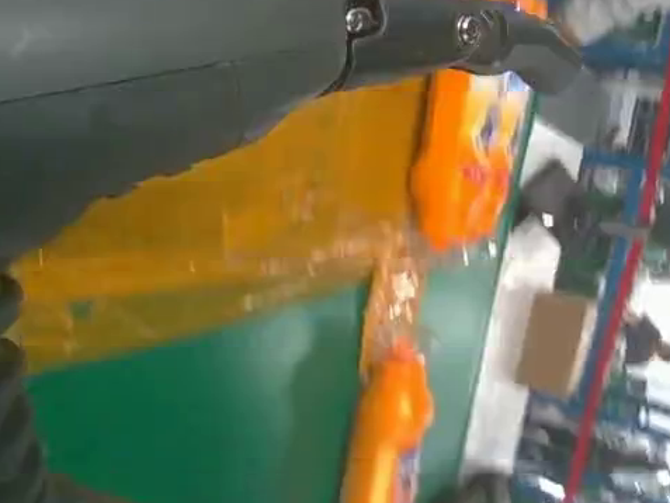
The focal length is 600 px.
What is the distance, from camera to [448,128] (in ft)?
1.711

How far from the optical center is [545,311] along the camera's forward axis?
49.74 inches

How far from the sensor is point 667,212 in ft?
10.814

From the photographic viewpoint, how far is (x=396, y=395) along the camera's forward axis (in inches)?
21.62
